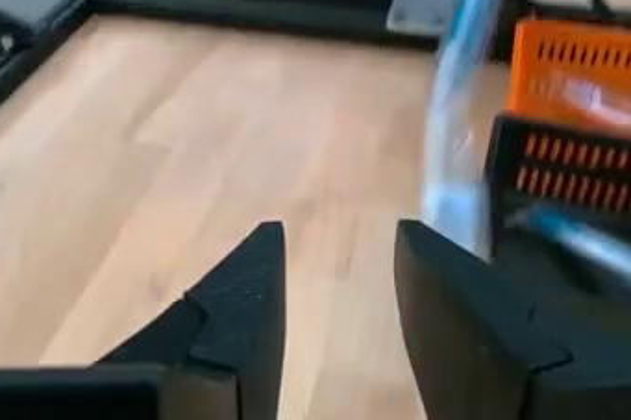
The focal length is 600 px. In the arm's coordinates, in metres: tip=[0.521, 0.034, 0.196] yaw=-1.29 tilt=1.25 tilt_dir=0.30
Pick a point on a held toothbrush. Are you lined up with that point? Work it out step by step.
Held toothbrush: pixel (480, 2)
Going straight down, the gripper lands: below the picture
Gap right in the picture ≈ 0.036 m
Gap up in the picture ≈ 0.052 m
Picture right, in the arm's axes = (cos(yaw), sin(yaw)) = (cos(-1.29), sin(-1.29)) = (0.277, -0.961)
Picture up, in the arm's axes = (-sin(yaw), cos(yaw)) = (0.961, 0.277)
Move = gap right · picture right + gap up · picture up = 0.036 · (0.277, -0.961) + 0.052 · (0.961, 0.277) = (0.060, -0.020) m
New position = tip + move = (0.521, 0.034) + (0.060, -0.020) = (0.581, 0.014) m
Distance to move = √(0.060² + (-0.020)²) = 0.063 m
Lined up (within 0.02 m)? 0.063 ≥ 0.02, so no
